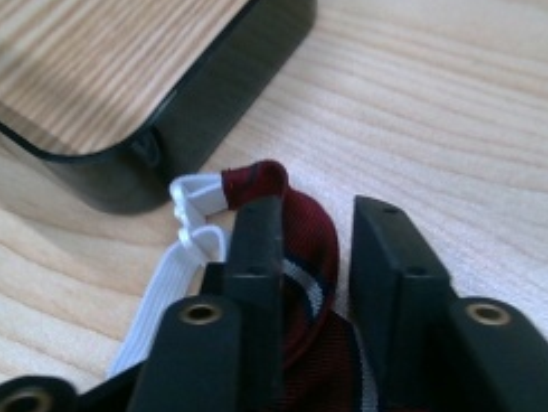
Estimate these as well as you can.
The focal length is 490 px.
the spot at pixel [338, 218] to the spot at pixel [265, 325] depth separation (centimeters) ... 4.1
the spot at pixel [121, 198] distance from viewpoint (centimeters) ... 11.9
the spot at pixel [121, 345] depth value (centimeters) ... 11.2
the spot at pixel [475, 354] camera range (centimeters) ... 6.1
